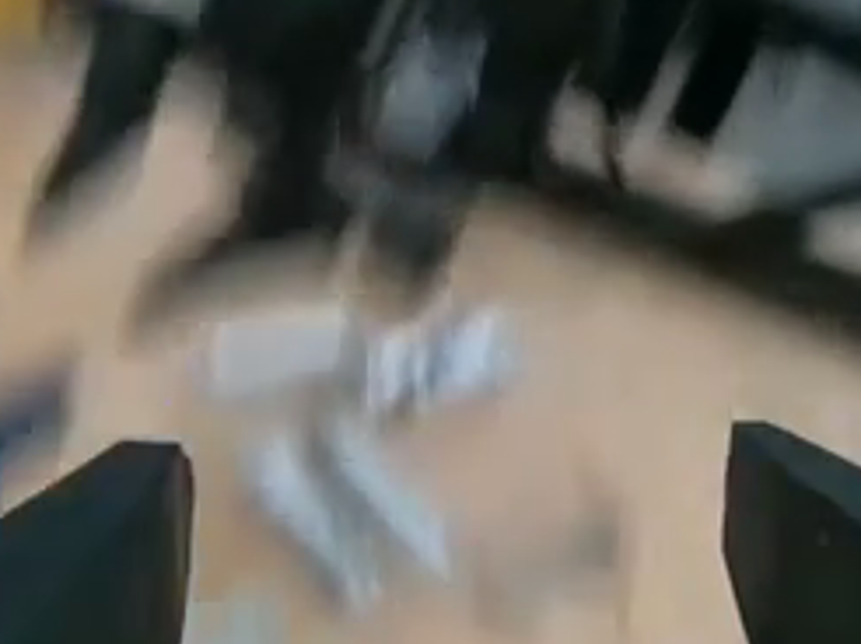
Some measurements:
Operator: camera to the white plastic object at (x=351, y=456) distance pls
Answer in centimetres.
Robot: 45.6
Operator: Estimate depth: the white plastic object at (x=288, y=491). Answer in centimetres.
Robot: 43.1
